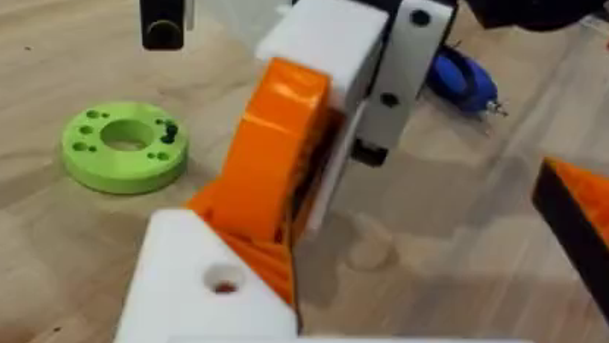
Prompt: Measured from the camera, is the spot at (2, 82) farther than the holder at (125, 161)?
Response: Yes.

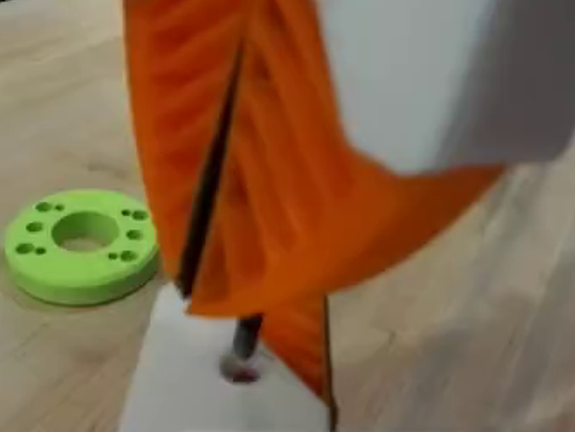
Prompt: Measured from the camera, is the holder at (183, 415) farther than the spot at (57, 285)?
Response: No.

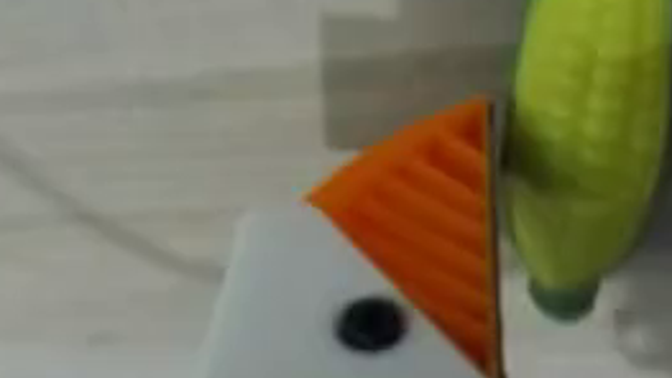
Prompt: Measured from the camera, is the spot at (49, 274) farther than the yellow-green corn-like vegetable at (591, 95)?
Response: Yes.

